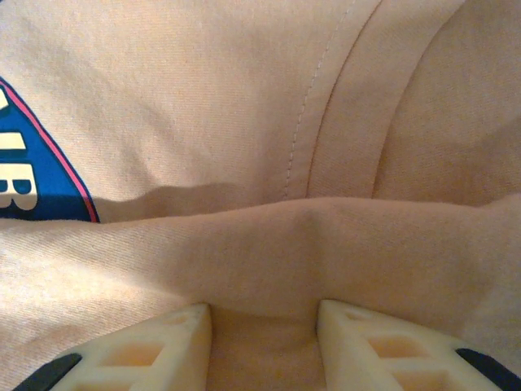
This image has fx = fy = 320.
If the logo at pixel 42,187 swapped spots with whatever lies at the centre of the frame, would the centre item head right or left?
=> Left.
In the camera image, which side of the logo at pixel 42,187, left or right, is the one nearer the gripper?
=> Right.
